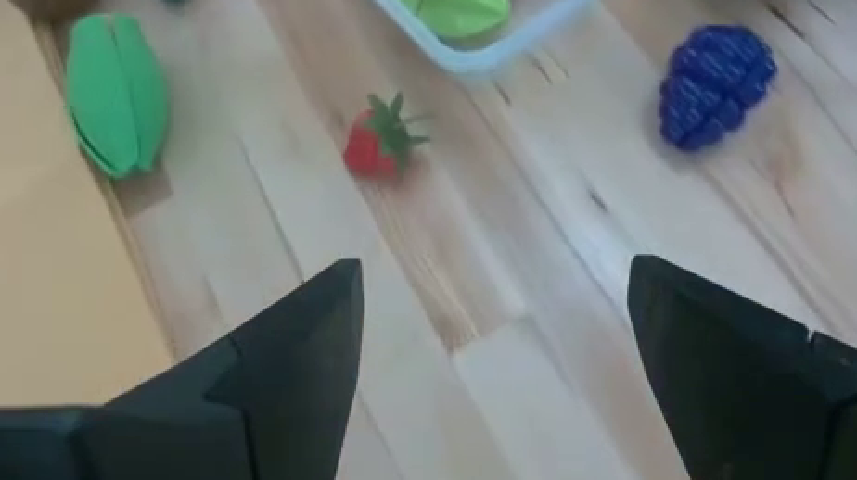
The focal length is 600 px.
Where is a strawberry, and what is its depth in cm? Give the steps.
Pixel: (383, 143)
Opposite edges: (354, 174), (400, 116)
Span in pixels = sqrt((400 - 354)^2 + (174 - 116)^2) = 74 px
Real span ≈ 3.9 cm
Depth = focal length * real span / span in pixels = 600 * 3.9 / 74 = 31.6 cm
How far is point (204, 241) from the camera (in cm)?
31.1
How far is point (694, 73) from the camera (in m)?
0.29
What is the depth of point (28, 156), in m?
0.32
